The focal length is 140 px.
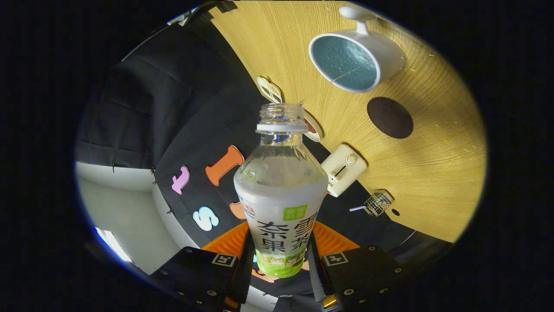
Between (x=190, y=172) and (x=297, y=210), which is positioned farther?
(x=190, y=172)

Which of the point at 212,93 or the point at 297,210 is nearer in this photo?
the point at 297,210

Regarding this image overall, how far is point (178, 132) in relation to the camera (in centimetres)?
104.0

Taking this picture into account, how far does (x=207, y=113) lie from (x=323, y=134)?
911 millimetres

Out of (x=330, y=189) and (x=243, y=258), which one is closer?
(x=243, y=258)

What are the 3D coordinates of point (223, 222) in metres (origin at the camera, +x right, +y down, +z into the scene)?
(-0.379, 0.464, 0.799)

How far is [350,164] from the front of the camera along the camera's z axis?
38.3cm

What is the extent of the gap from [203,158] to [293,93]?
0.797 metres

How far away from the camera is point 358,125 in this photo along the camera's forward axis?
294 mm

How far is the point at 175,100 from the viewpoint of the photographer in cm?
77.9

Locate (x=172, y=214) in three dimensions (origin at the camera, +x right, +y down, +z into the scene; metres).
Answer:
(-1.113, 0.620, 1.034)

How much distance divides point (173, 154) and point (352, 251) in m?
1.410

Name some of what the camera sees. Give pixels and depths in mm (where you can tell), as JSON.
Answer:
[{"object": "white cup", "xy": [346, 61]}, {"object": "little wire cage", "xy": [378, 203]}, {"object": "bottle", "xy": [281, 195], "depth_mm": 69}, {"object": "dark round coaster", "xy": [389, 117], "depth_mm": 178}]

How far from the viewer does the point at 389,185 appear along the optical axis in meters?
0.351

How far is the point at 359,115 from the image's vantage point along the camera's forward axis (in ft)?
0.847

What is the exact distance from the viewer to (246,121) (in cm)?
85.1

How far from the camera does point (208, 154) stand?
2.938 feet

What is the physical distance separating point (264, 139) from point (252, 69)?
0.597 m
